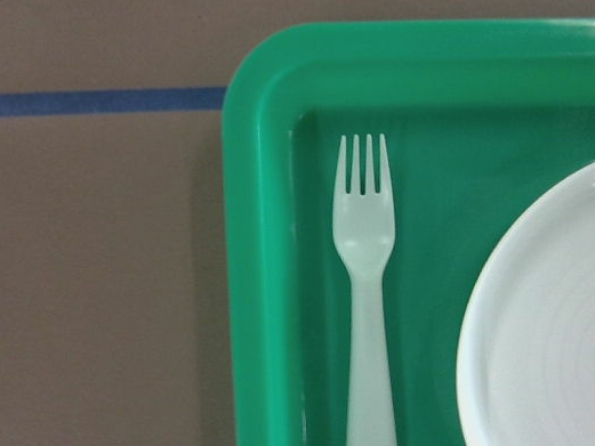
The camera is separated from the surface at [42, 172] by 0.24 metres.
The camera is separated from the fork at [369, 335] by 0.23 metres.
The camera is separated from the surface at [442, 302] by 0.23 metres.
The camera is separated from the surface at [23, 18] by 0.24 metres.
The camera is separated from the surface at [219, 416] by 0.24 metres.
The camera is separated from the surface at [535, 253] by 0.22 metres.
